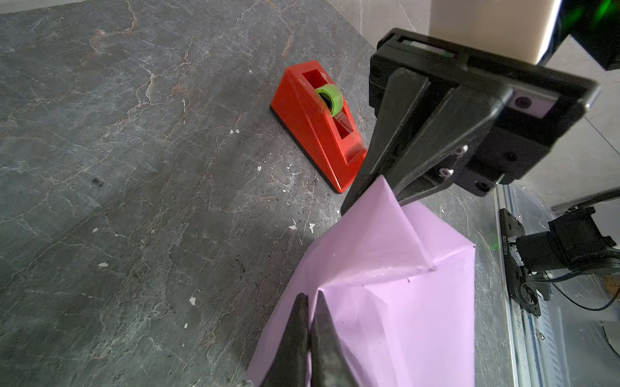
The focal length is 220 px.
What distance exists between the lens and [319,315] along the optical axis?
74mm

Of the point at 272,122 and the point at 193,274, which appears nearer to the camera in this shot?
the point at 193,274

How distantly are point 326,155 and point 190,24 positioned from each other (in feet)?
0.844

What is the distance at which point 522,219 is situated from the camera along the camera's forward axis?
53.4 centimetres

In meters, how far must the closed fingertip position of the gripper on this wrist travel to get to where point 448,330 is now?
0.073

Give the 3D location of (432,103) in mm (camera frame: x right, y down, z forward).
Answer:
(66, -40, 115)

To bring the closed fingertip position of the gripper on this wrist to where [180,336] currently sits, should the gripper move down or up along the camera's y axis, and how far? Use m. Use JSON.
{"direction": "down", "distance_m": 0.058}

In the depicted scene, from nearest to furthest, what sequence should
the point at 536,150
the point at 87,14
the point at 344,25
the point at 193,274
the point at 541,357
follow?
the point at 536,150 → the point at 193,274 → the point at 87,14 → the point at 541,357 → the point at 344,25

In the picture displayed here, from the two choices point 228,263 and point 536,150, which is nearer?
point 536,150

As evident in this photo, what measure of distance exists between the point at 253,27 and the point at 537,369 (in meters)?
0.680

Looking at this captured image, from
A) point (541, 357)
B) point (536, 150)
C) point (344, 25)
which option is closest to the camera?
point (536, 150)

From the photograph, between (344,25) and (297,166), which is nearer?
(297,166)

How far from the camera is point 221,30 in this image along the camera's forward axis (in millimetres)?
324

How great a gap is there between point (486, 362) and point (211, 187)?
0.415 m

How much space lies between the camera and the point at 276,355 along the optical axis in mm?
64

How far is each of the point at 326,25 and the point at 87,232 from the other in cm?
53.1

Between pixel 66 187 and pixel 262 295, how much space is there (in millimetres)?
178

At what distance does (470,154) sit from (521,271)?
0.462 m

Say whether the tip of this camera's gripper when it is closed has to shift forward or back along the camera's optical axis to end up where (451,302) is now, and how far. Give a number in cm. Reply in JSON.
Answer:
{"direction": "forward", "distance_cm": 2.0}

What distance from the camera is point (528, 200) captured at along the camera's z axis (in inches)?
23.74

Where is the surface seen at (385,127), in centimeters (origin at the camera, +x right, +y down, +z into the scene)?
(3.9, -2.7, 11.2)

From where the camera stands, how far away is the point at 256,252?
21.6 centimetres

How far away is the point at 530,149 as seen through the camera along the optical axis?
10.5 cm

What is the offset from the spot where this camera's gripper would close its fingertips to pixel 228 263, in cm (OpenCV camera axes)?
(-7.4, 1.8, 10.7)

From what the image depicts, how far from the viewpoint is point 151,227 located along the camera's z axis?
0.607ft

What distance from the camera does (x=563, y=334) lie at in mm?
403

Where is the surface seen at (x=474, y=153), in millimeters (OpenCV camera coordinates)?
(99, -17, 129)
